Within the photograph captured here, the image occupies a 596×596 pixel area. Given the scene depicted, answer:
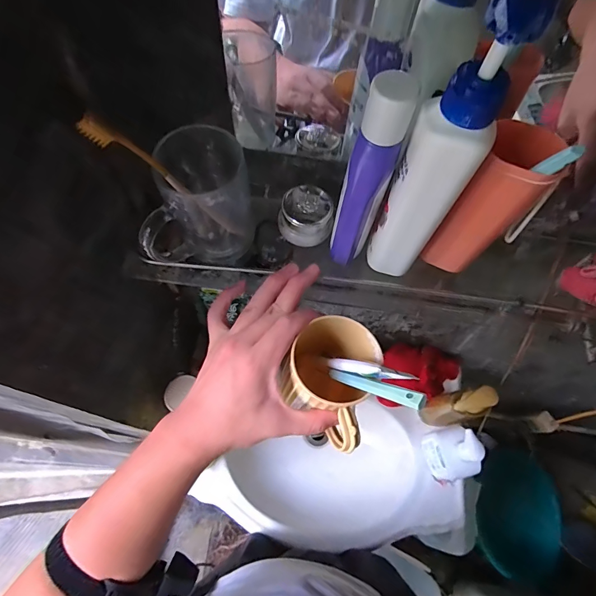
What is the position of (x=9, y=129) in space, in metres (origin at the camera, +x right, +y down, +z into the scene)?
(-0.240, -0.140, 0.307)

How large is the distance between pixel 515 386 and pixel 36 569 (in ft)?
3.577

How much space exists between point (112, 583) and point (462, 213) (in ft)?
1.406

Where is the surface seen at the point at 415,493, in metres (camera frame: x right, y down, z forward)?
(0.232, 0.388, 0.732)

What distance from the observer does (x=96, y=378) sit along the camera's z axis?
45.9cm

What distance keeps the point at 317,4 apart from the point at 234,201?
54.5 centimetres

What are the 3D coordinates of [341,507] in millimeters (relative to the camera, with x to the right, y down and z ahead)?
(91, 440, 776)

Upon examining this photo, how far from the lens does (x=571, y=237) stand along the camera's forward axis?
1.422ft

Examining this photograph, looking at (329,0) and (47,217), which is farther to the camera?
(329,0)

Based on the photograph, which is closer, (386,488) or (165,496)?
(165,496)

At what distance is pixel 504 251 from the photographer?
1.633ft

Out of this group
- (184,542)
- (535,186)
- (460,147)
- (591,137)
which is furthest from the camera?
(184,542)

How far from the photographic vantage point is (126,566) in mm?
310

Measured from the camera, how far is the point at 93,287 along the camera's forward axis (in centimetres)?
42.1

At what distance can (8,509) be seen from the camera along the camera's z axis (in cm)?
55.7

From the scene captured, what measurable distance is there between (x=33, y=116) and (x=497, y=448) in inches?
65.39

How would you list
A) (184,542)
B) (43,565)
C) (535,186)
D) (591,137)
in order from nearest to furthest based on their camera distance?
(535,186) < (43,565) < (591,137) < (184,542)

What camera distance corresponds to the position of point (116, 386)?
1.659 feet

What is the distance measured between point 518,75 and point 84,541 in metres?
0.543

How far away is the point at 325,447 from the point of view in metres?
0.865

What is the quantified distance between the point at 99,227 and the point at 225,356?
0.748 feet

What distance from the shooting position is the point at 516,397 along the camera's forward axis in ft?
3.462
